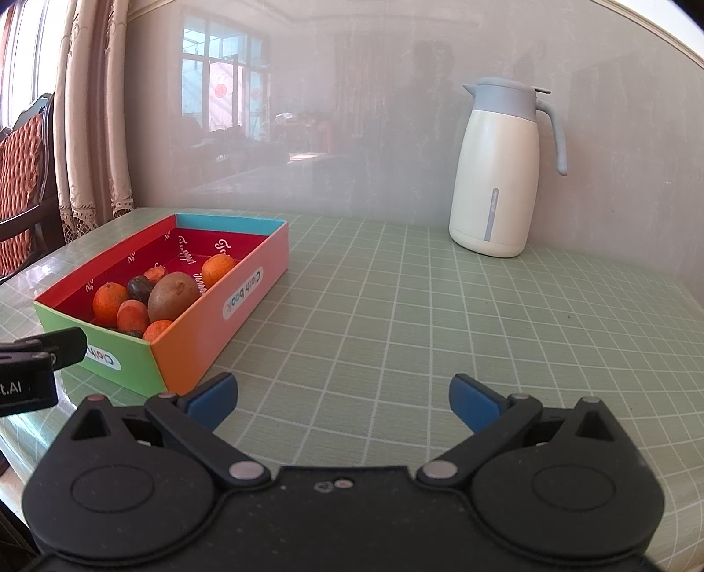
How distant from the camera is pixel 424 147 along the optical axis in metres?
0.513

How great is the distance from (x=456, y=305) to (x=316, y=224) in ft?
0.932

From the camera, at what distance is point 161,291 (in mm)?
230

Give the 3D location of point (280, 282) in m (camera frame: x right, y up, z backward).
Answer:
(-0.070, 0.018, -0.358)

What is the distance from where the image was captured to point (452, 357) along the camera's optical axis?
258mm

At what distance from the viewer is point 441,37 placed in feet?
1.338

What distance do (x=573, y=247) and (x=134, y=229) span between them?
2.735ft

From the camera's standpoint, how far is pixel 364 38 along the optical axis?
43.9cm

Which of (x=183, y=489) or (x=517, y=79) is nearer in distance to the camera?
(x=183, y=489)

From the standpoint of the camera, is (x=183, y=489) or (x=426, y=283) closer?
(x=183, y=489)

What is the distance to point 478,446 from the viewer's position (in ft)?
0.205

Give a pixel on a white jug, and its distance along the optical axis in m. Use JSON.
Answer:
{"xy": [500, 176], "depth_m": 0.395}

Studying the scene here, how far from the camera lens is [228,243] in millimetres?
390

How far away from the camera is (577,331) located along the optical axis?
0.290m

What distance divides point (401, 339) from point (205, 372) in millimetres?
164

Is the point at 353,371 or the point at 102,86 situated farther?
the point at 102,86

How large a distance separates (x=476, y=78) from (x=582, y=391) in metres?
0.500

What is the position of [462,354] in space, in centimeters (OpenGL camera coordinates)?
(10.0, -4.7, -26.1)
